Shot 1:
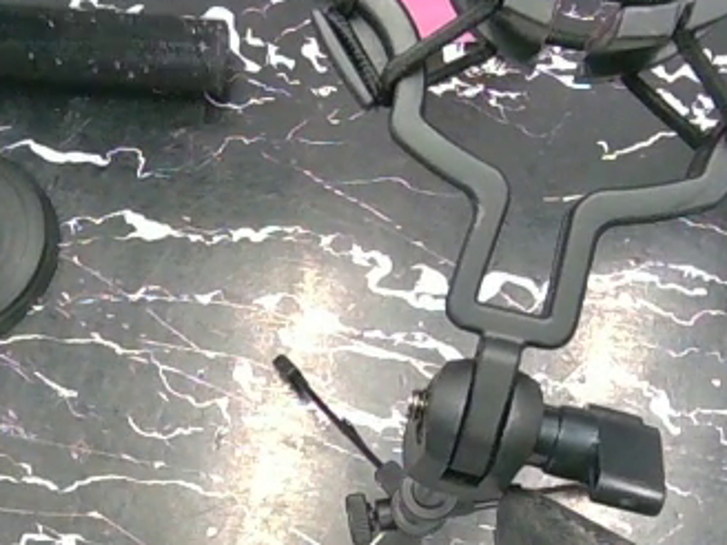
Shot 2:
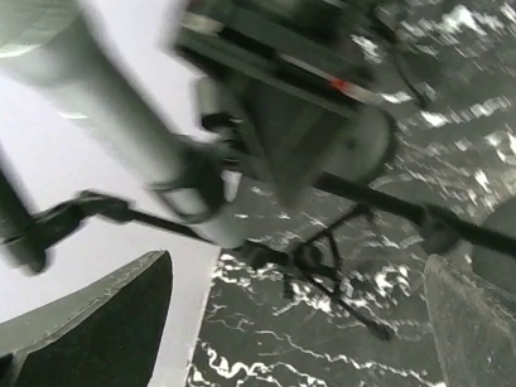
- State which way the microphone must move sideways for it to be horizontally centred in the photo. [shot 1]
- Right.
